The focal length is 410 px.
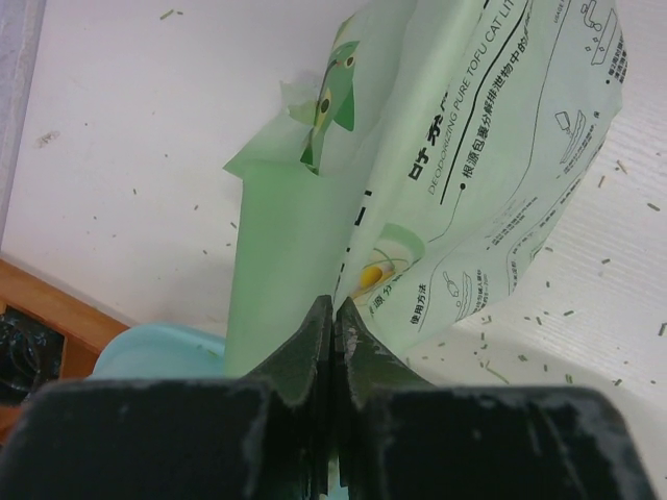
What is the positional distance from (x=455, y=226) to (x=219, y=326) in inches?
11.11

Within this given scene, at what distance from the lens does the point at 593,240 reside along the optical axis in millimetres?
279

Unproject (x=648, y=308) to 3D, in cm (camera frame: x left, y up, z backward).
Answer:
(-21.1, -4.1, -27.5)

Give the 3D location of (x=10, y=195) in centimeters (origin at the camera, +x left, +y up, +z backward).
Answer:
(36.6, 6.0, -44.7)

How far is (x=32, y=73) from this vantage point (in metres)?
0.409

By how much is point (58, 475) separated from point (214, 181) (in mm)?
357

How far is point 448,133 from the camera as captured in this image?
0.145m

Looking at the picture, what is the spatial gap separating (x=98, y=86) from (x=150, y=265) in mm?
179

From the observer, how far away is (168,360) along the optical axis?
11.12 inches

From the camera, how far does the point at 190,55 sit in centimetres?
35.3

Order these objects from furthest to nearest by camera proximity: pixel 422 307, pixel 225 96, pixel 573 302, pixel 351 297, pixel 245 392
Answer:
pixel 225 96 → pixel 573 302 → pixel 422 307 → pixel 351 297 → pixel 245 392

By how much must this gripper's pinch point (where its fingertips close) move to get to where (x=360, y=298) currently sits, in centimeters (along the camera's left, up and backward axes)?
(-1.0, 0.1, -0.4)

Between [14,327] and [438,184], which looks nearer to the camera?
[438,184]

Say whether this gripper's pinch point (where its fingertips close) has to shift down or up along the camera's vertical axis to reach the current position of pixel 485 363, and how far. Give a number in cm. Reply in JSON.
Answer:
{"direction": "down", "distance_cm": 6.9}

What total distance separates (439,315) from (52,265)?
0.446 m

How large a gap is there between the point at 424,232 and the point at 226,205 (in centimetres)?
25.2

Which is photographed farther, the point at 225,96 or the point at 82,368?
the point at 82,368

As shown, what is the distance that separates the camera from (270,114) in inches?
13.33

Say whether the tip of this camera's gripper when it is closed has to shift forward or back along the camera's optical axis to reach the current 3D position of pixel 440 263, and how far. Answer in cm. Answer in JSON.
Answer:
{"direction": "forward", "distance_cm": 3.0}

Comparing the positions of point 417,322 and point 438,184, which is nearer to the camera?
point 438,184

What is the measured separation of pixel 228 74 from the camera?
345mm

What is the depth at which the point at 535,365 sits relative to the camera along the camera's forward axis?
0.303m

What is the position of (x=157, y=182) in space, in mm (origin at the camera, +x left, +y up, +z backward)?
(173, 63, -385)

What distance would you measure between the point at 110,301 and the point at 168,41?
26.6cm

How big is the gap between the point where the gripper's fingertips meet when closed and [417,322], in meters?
0.049

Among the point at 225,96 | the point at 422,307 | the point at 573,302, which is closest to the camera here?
the point at 422,307

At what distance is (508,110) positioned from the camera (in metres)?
0.162
